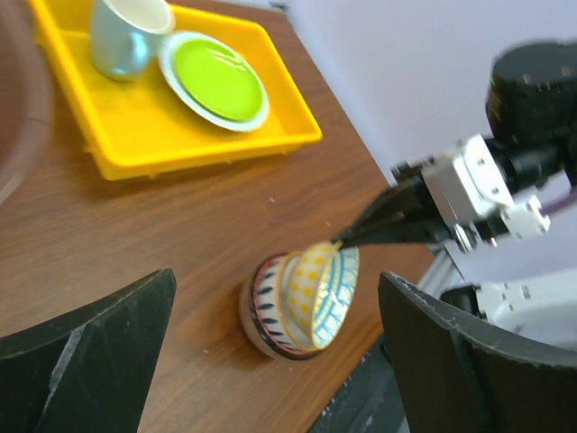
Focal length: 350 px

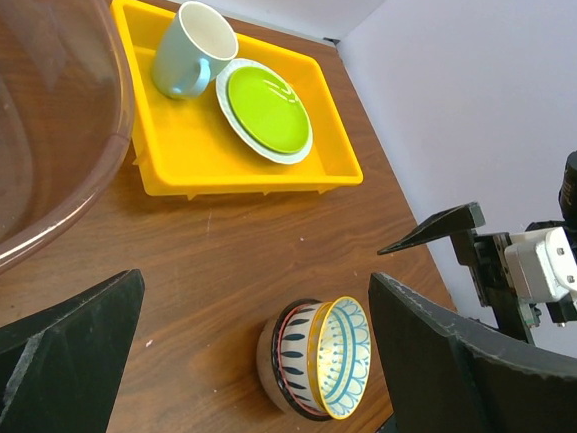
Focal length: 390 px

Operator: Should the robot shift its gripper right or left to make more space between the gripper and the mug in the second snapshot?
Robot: Right
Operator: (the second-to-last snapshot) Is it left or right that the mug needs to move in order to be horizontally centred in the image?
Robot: Right
